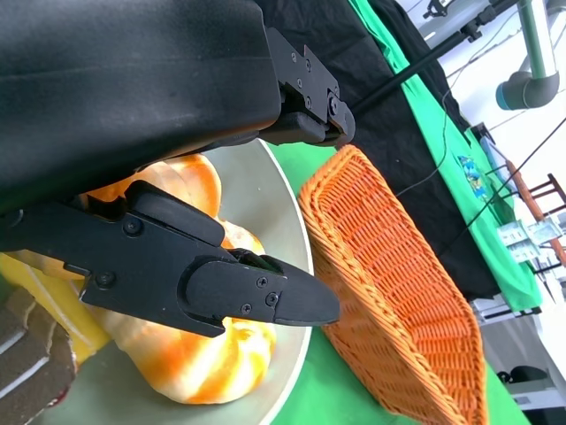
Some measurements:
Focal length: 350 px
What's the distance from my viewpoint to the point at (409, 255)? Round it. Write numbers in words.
Forty-four centimetres
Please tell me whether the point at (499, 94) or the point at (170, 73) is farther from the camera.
The point at (499, 94)
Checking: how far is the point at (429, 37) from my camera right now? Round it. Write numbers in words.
One hundred thirty-nine centimetres
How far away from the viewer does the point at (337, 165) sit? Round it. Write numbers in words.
Thirty-five centimetres
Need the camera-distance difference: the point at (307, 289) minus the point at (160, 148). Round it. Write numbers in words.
Five centimetres
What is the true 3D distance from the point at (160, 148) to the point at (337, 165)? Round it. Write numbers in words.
Thirty centimetres
